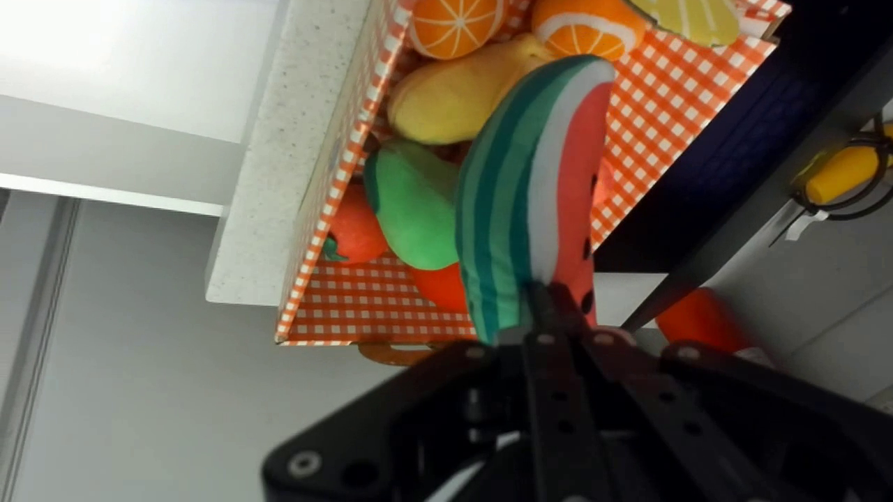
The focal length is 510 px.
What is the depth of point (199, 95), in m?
0.45
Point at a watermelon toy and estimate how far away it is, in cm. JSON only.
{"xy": [528, 178], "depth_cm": 15.8}
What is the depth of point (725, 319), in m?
0.63
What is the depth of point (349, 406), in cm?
10.2
